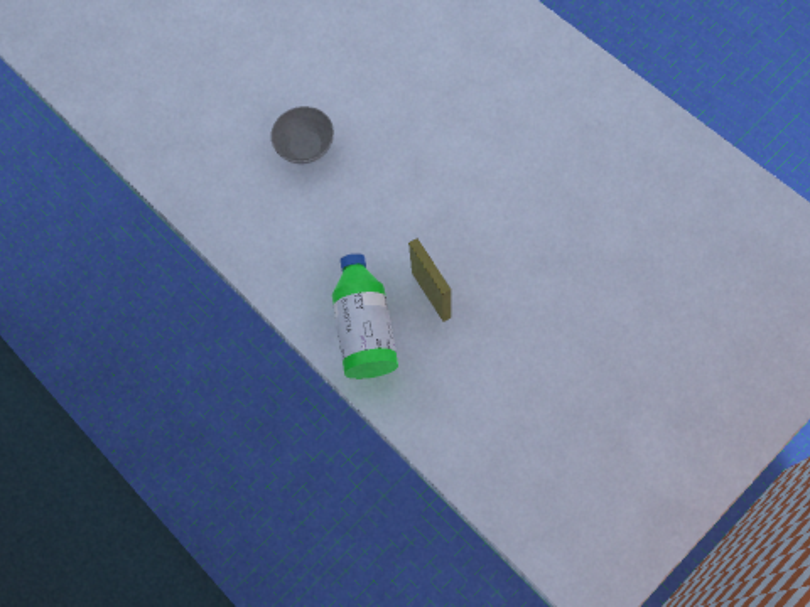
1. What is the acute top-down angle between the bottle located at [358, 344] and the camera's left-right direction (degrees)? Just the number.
80
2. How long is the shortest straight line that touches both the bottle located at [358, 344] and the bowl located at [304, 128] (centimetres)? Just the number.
14.2
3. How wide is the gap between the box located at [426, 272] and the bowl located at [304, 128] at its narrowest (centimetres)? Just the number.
18.6
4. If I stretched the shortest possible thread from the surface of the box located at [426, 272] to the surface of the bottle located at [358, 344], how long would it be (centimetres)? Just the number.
4.2
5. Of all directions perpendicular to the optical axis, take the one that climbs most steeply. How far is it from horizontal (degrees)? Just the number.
20
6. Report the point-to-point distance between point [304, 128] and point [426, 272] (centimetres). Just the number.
29.4
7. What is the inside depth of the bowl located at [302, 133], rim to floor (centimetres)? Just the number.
2.7
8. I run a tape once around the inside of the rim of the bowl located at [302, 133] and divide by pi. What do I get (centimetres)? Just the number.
7.7
